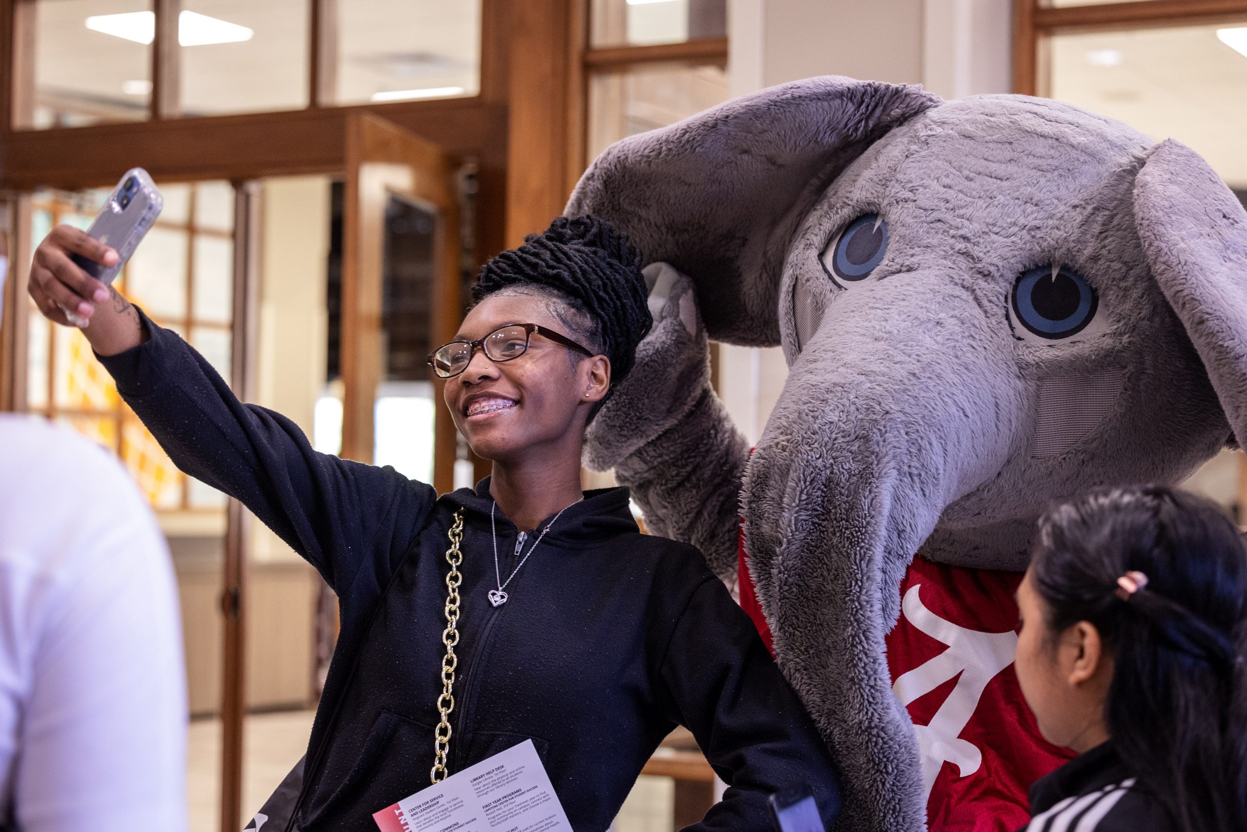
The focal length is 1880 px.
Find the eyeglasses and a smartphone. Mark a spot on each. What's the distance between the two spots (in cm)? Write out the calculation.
Eyeglasses: pixel (494, 348), depth: about 208.2 cm
Smartphone: pixel (123, 221), depth: about 178.3 cm
Difference in the image plane: about 34.7 cm
Depth difference = 208.2 - 178.3 = 29.9 cm
Total distance = sqrt(difference in the image plane^2 + depth difference^2) = sqrt(34.7^2 + 29.9^2) = 45.8 cm
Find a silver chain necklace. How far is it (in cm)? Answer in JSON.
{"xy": [519, 545], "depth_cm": 207.1}
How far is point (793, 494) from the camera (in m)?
1.872
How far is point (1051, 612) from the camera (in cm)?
170.3
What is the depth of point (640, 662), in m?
1.996
